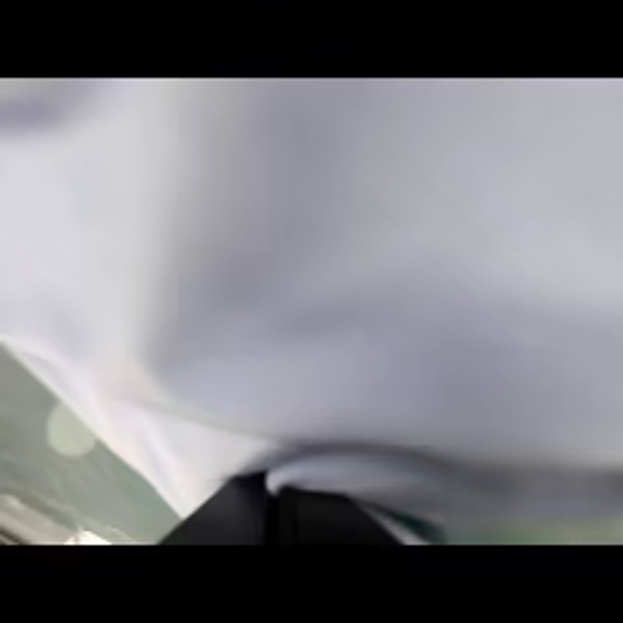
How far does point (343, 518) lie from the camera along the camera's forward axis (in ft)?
0.470

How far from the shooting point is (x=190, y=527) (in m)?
0.136

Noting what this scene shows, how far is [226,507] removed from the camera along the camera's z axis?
0.148 metres

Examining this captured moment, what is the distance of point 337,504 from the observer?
15.3cm
